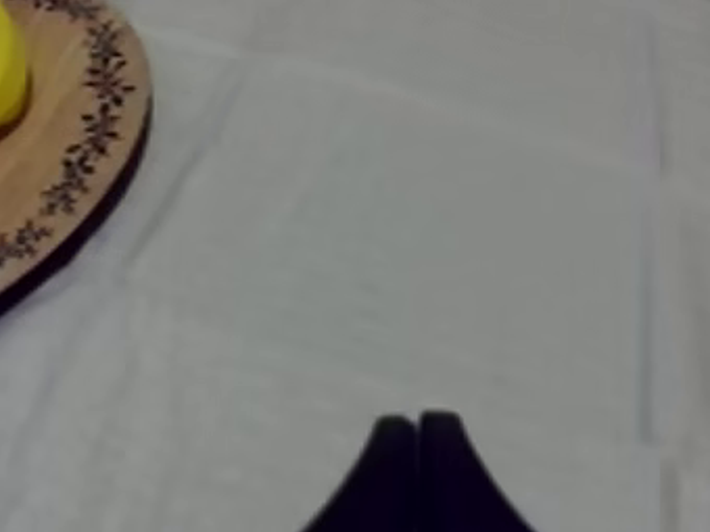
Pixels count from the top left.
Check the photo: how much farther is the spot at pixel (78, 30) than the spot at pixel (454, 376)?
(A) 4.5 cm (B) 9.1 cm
B
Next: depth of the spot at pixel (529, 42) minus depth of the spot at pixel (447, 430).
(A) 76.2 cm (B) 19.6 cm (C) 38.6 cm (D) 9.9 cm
C
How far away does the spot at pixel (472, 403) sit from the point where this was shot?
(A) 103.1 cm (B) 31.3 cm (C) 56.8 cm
B
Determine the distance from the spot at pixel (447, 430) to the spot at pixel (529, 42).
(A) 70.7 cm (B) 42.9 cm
B
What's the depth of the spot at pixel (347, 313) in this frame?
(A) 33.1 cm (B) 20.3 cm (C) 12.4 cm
A
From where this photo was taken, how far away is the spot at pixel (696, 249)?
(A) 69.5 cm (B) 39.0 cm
B
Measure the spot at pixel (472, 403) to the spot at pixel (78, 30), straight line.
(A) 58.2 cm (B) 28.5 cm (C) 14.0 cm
B
